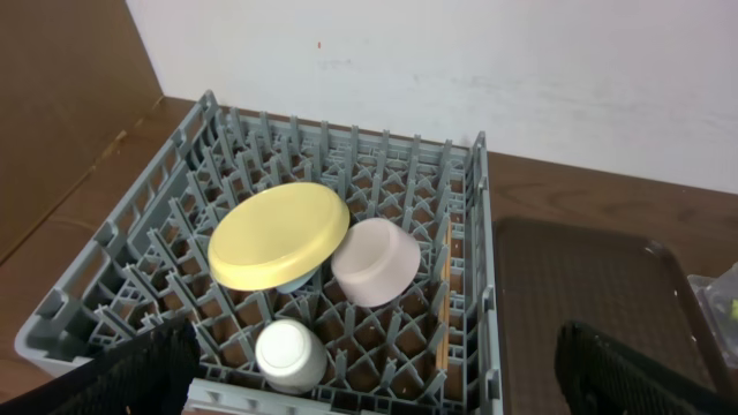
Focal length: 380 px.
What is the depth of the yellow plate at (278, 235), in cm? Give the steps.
True span ≈ 17.1 cm
Edges: (211, 269), (343, 203)
Span in the image = √((343 − 211)² + (269 − 203)²) = 148 px
Distance = focal length × true span ÷ span in the image = 380 × 17.1 ÷ 148 = 43.9 cm
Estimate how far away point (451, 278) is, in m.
0.55
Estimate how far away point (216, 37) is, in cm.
67.7
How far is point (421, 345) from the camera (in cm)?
48.9
